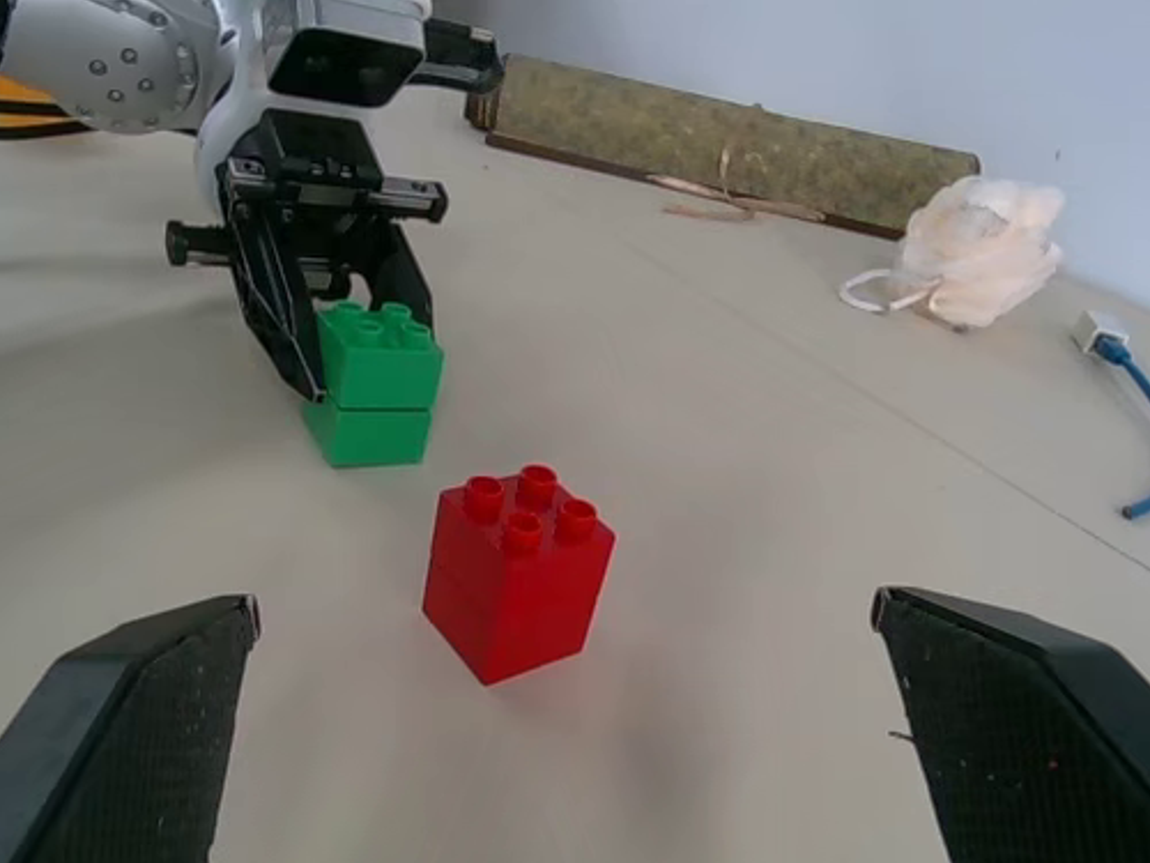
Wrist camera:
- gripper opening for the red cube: 42 millimeters.
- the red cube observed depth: 198 millimeters.
